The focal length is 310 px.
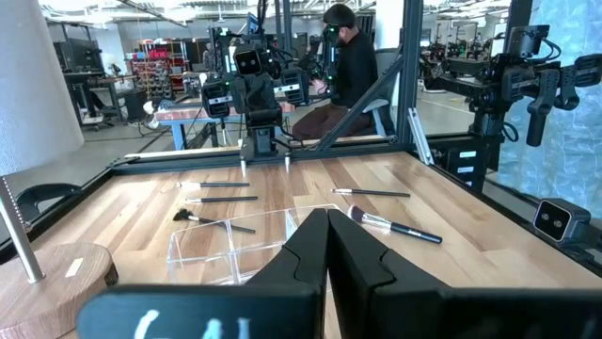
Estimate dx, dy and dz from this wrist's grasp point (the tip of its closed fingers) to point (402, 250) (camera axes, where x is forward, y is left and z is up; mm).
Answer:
(289, -119, -83)

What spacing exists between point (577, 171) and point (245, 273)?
4.266ft

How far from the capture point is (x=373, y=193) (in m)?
0.561

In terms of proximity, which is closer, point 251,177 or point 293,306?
point 293,306

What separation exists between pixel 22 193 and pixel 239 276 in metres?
0.472

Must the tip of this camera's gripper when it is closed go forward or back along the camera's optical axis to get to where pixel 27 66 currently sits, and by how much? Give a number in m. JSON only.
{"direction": "forward", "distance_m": 0.149}

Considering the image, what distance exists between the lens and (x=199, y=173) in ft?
2.309

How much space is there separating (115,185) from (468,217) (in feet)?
2.271

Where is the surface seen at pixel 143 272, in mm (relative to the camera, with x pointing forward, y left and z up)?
(382, 202, -125)

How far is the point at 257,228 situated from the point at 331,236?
0.397 meters

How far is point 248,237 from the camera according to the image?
1.469 feet

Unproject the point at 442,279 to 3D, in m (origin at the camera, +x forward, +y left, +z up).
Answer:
(0.346, -0.159, -0.121)

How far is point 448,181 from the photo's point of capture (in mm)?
597

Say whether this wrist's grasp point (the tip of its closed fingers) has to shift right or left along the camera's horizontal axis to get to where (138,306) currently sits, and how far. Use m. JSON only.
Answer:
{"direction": "left", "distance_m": 0.029}

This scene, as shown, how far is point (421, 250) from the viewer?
1.301ft

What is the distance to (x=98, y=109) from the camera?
13.604ft

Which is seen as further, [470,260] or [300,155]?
[300,155]

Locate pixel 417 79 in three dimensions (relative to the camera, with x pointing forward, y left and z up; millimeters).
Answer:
(728, -273, 225)

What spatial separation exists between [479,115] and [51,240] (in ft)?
3.055

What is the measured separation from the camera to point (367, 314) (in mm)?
64

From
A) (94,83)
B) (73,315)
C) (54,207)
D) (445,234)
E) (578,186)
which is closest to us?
(73,315)

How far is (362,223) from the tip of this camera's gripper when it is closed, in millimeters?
372

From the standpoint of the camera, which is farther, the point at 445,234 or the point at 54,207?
the point at 54,207

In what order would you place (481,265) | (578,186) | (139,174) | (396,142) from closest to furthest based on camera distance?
(481,265) < (139,174) < (396,142) < (578,186)

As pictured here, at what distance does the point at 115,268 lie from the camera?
37.1cm

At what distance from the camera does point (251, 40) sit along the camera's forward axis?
59.1cm

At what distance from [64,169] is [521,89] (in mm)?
3872
